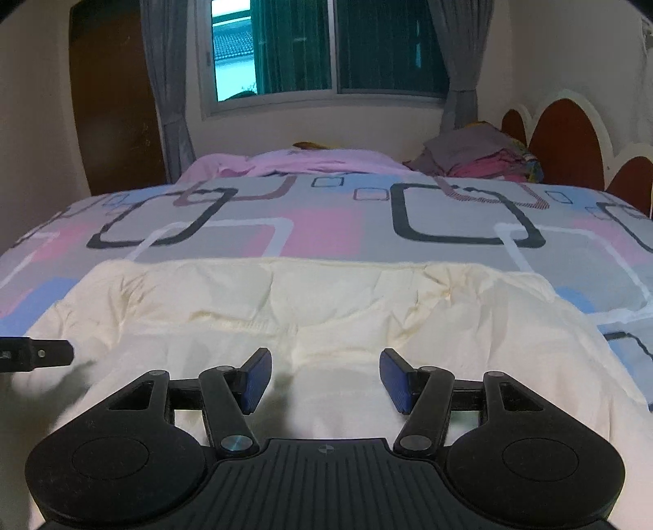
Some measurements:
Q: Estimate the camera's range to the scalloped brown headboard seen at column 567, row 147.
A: 40.5 inches
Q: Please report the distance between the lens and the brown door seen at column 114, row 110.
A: 61.4 inches
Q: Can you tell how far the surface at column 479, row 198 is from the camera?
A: 21.0 inches
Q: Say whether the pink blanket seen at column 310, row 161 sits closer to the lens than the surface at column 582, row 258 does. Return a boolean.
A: false
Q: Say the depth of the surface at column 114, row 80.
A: 56.0 inches
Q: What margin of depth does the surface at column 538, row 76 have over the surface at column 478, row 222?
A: 28.5 inches
